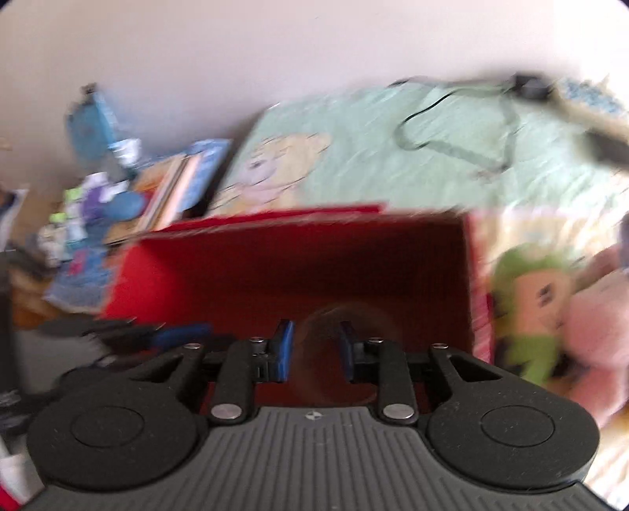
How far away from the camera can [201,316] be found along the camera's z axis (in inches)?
13.21

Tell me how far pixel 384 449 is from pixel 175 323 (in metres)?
0.316

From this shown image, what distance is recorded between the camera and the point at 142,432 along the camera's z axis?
4.3 cm

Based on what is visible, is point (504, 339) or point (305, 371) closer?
point (504, 339)

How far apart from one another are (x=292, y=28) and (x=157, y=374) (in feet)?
1.815

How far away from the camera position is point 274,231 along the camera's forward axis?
0.688 feet

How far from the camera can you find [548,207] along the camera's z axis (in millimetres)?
257

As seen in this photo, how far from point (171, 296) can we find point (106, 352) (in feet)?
0.587

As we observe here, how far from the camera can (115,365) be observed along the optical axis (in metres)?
0.120

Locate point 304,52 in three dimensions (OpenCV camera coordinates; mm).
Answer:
(-18, -375, 451)

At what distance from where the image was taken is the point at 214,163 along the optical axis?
565 mm

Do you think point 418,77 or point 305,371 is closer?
point 305,371

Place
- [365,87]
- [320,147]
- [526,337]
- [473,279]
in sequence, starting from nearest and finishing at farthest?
[473,279]
[526,337]
[320,147]
[365,87]

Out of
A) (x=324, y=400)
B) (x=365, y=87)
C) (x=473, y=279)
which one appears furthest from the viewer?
(x=365, y=87)

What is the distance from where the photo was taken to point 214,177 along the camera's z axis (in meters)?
0.605

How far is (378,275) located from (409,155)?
21.0 cm

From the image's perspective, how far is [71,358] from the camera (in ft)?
0.373

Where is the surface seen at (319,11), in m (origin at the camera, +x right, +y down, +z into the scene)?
(0.008, -0.413, 0.371)

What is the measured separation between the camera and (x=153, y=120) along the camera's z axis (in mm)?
647

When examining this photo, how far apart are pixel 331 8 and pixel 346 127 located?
0.225 meters

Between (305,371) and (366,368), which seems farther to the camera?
(305,371)

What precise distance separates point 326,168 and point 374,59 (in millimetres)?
249

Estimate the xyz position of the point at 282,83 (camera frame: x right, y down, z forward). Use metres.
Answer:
(-0.064, -0.346, 0.521)
